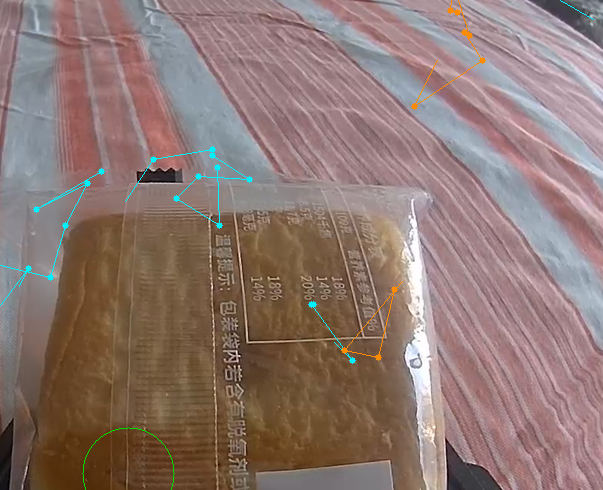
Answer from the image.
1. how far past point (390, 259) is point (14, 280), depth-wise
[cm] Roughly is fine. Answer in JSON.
{"answer_cm": 4}
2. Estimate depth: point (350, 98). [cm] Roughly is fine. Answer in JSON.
{"answer_cm": 23}
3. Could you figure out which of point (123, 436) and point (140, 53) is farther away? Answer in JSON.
{"answer": "point (140, 53)"}
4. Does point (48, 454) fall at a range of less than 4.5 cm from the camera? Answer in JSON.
{"answer": false}
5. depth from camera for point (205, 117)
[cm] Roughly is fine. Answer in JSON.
{"answer_cm": 21}
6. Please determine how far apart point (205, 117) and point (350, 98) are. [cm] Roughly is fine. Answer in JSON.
{"answer_cm": 7}
